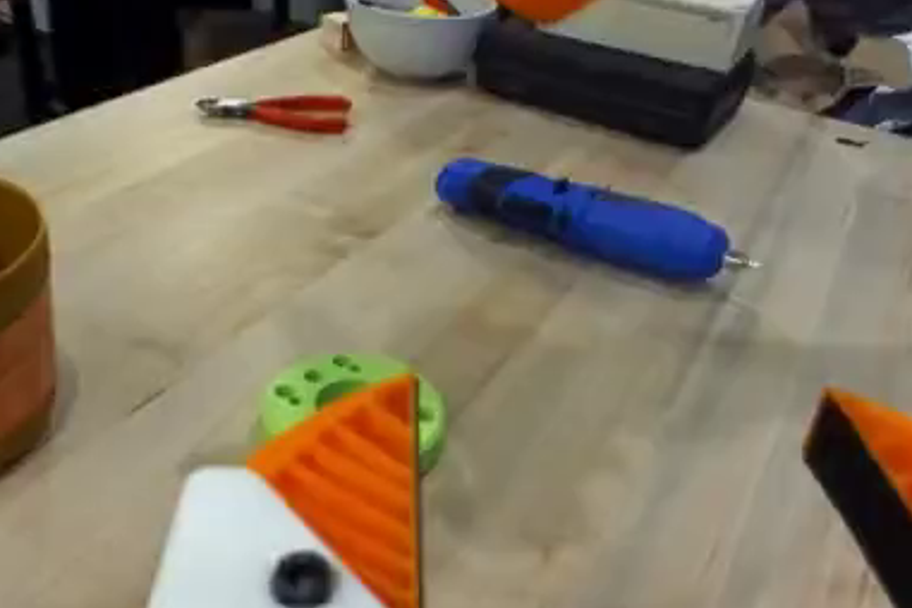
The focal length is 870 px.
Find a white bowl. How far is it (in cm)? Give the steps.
Location: (417, 22)
Endpoints: (350, 28), (482, 28)
Size in the image = 482 - 350 = 132 px
True size: about 12.7 cm
Depth = focal length * true size / size in the image = 870 * 12.7 / 132 = 83.7 cm
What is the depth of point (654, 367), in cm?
50.1
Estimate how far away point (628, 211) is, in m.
0.574
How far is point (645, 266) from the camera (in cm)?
57.6
